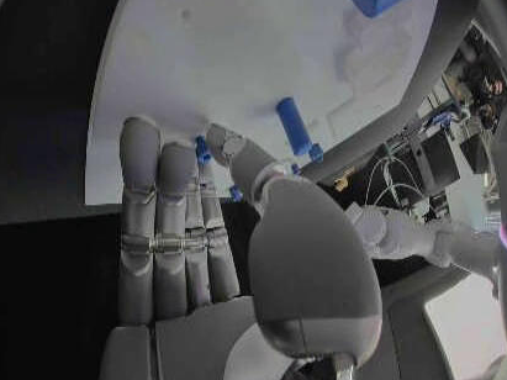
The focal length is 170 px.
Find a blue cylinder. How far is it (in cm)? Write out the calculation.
Position in the image: (288, 111)
Edge pixels: (283, 99), (305, 154)
Apparent size = sqrt((305 - 283)**2 + (154 - 99)**2) = 59 px
Real size ~ 4.0 cm
Distance = focal length * real size / apparent size = 170 * 4.0 / 59 = 11.5 cm
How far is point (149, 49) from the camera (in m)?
0.060
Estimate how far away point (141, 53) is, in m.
0.060
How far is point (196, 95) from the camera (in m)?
0.101
